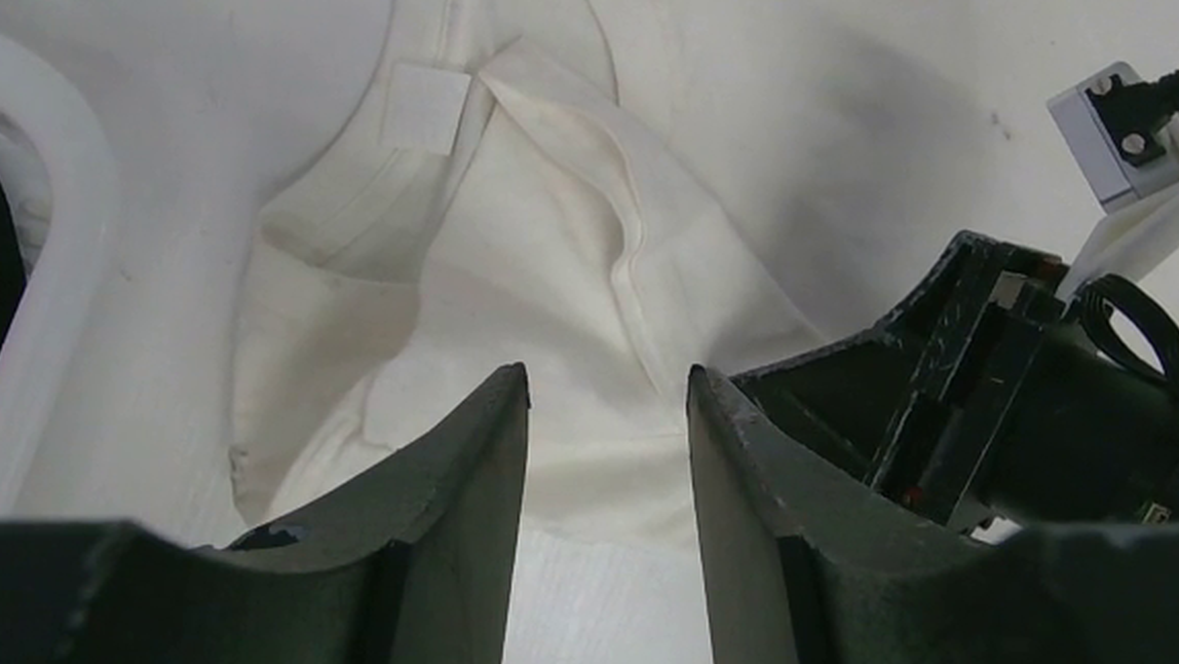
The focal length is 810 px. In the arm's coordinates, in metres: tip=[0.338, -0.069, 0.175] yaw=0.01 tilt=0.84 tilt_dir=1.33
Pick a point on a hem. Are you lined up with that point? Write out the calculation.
Hem: at (572, 465)
Spot straight below the gripper: (503, 305)
Gap right in the picture ≈ 0.026 m
Gap up in the picture ≈ -0.064 m
Picture right, in the arm's axes = (cos(yaw), sin(yaw)) = (cos(0.01), sin(0.01)) = (1.000, 0.010)
Picture up, in the arm's axes = (-sin(yaw), cos(yaw)) = (-0.010, 1.000)
Move = gap right × picture right + gap up × picture up = 0.026 × (1.000, 0.010) + (-0.064) × (-0.010, 1.000) = (0.027, -0.064) m
Goal = tip + move = (0.338, -0.069) + (0.027, -0.064) = (0.365, -0.133) m
Length of the move = √(0.027² + (-0.064)²) = 0.069 m
Lined up (within 0.02 m)? 0.069 ≥ 0.02, so no
